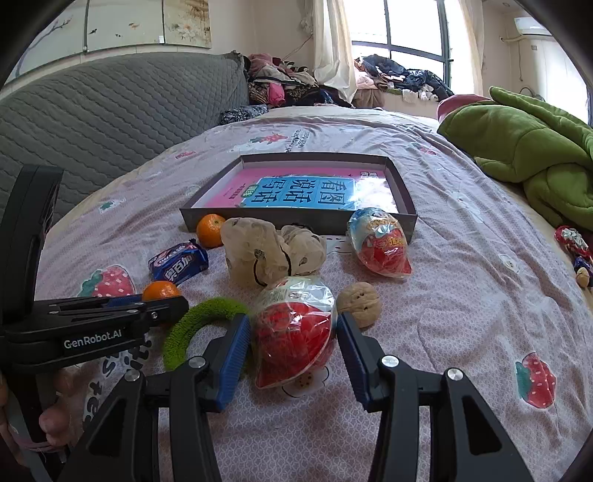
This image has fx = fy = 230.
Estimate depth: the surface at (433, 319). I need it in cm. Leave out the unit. 15.2
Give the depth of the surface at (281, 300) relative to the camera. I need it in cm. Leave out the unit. 11.5
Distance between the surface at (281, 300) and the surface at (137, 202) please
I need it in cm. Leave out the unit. 43.2
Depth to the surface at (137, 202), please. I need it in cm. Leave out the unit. 37.6
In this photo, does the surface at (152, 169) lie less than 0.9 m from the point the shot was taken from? yes
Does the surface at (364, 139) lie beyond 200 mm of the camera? yes
